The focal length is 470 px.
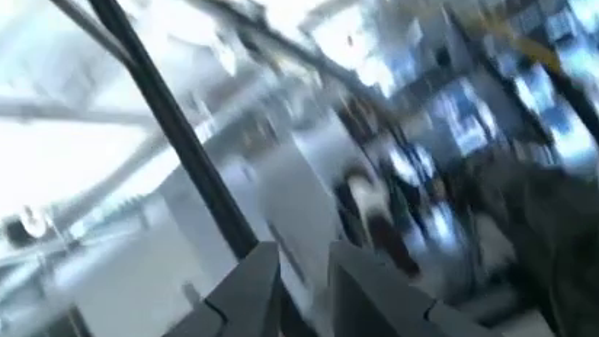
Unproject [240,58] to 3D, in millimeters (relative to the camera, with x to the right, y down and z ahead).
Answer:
(-573, -1051, 4521)

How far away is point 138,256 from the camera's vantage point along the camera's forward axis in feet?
17.379

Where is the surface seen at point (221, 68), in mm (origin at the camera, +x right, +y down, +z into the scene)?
(-750, -948, 4484)

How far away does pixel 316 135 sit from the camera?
506.1 centimetres

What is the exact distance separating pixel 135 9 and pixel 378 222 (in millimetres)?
3044

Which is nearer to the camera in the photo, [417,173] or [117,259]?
[417,173]

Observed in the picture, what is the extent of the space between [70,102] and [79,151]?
953 millimetres

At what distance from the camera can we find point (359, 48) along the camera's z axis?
4946mm

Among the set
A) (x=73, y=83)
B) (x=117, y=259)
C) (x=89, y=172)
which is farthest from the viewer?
(x=117, y=259)

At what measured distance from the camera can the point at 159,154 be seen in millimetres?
5180

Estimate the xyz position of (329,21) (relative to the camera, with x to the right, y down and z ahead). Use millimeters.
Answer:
(271, -1392, 4517)

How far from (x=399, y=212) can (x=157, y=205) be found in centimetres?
276.0

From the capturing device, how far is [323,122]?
16.656 feet

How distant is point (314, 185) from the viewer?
497.1 centimetres

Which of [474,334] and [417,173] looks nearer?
[474,334]

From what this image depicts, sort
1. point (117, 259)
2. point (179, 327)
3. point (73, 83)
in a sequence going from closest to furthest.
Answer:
point (179, 327) < point (73, 83) < point (117, 259)

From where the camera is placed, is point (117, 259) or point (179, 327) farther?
point (117, 259)

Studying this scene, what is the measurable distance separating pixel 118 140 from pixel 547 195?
180.67 inches

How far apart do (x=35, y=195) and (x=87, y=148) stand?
686 mm

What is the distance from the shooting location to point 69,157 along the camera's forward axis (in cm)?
428.2

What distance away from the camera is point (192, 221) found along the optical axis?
214.83 inches

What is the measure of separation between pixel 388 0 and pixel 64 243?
13.572 feet

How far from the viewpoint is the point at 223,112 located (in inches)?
199.96
